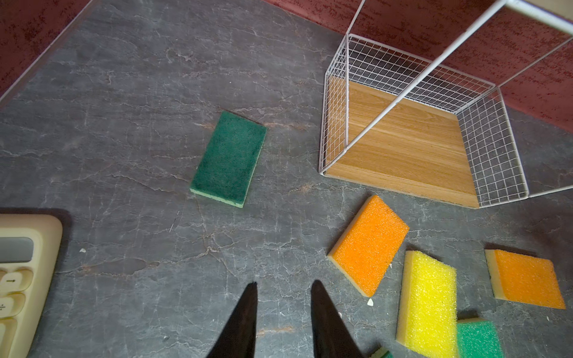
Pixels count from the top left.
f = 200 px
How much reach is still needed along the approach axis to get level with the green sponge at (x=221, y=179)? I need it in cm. 17.0 cm
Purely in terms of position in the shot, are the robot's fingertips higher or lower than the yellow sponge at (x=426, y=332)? Higher
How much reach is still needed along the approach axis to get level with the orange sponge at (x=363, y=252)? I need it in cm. 13.7 cm
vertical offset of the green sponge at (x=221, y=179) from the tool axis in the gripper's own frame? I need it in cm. 3.1 cm down
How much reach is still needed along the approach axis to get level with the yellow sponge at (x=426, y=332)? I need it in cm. 8.2 cm
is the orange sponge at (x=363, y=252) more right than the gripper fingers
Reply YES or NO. YES
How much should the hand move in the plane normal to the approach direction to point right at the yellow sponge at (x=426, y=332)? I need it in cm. 18.2 cm right; 19.0 cm down
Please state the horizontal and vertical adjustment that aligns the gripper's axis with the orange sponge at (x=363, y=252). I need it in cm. 10.8 cm right; 11.8 cm down
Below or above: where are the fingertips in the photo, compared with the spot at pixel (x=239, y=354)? Above
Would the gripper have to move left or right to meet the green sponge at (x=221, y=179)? Left
